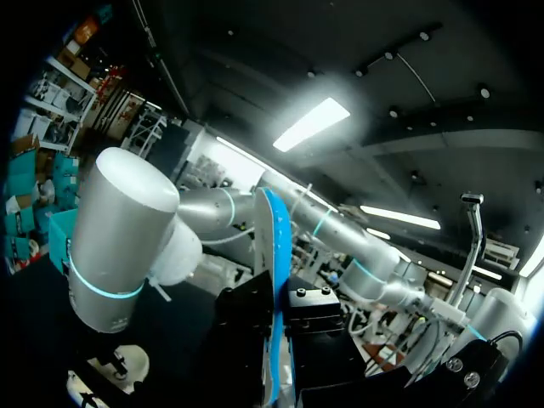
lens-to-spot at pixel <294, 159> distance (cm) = 487
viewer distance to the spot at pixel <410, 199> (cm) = 326
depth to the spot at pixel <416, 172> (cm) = 256
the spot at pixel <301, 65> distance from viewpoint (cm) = 186
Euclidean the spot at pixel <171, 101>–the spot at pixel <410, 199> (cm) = 657
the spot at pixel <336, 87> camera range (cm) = 199
